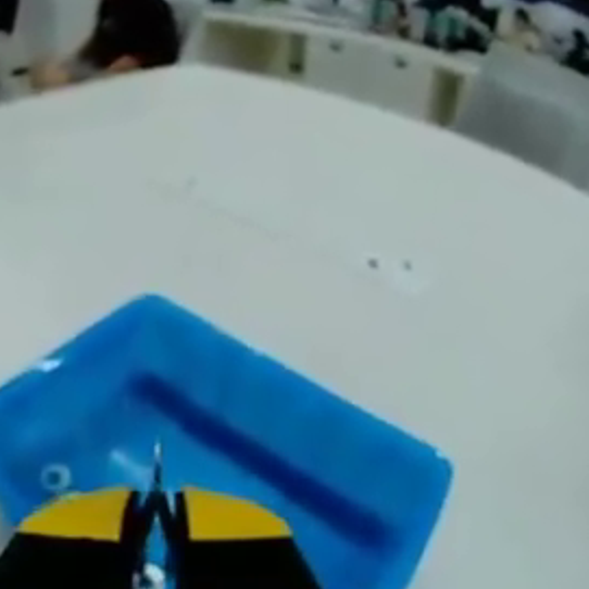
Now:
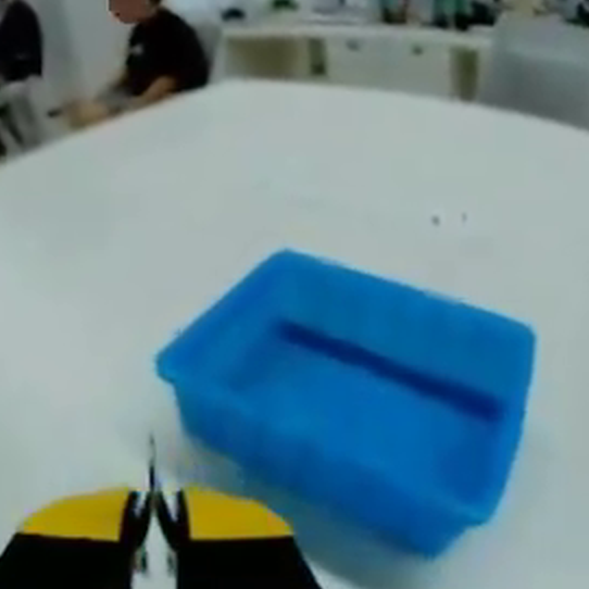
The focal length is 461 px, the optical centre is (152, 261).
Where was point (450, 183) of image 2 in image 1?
[402, 219]
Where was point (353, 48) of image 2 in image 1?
[335, 50]
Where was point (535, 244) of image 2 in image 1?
[486, 311]
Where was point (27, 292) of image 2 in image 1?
out of view
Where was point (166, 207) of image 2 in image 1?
[70, 200]
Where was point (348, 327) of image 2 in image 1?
[221, 399]
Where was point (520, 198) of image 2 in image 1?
[479, 250]
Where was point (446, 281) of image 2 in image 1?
[367, 346]
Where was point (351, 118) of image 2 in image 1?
[308, 125]
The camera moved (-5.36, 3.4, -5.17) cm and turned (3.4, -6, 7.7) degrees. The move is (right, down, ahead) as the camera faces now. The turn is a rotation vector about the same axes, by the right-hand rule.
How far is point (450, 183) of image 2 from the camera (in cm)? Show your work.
Same point in image 1: (402, 219)
Lens distortion: too large to triangulate
Depth by eye ≈ 44.3 cm
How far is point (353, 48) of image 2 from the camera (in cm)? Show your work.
Same point in image 1: (335, 50)
Lens distortion: too large to triangulate
Depth by eye ≈ 217.4 cm
